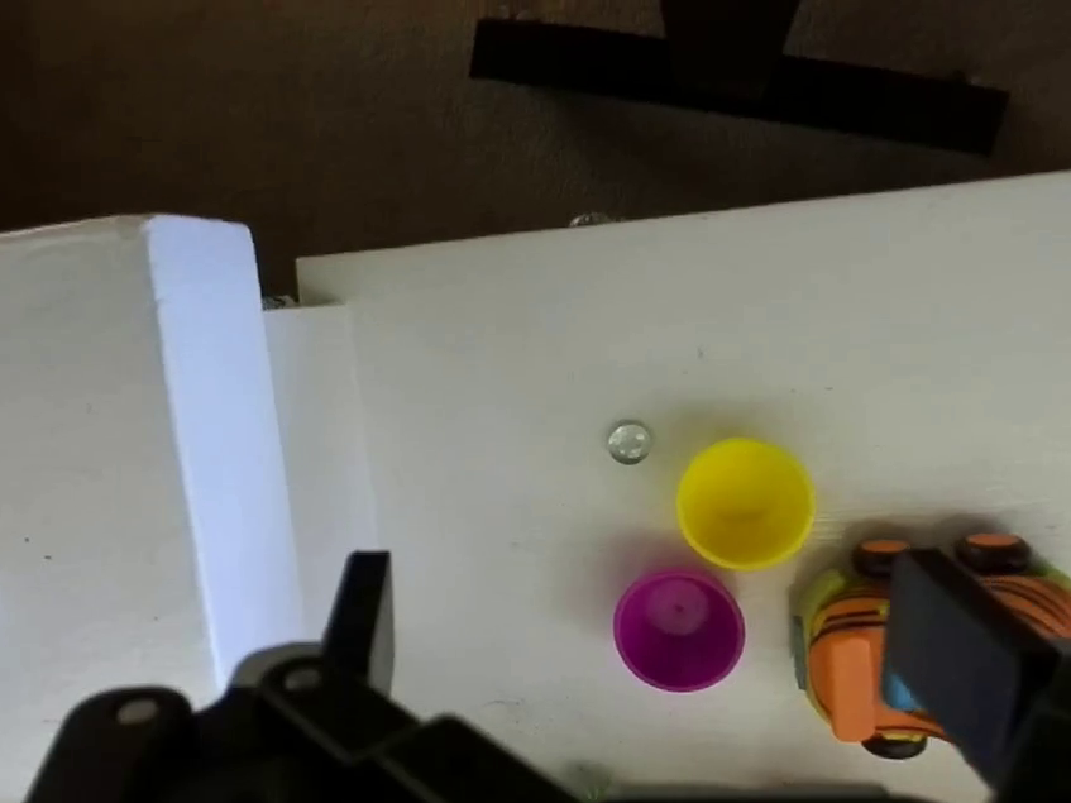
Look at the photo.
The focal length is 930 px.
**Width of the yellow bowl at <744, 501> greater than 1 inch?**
yep

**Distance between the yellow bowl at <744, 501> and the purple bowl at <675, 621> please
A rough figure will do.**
7 centimeters

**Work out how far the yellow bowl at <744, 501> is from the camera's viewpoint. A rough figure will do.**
44 centimeters

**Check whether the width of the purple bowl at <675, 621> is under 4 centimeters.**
nope

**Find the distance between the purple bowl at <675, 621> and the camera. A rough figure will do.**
47 centimeters

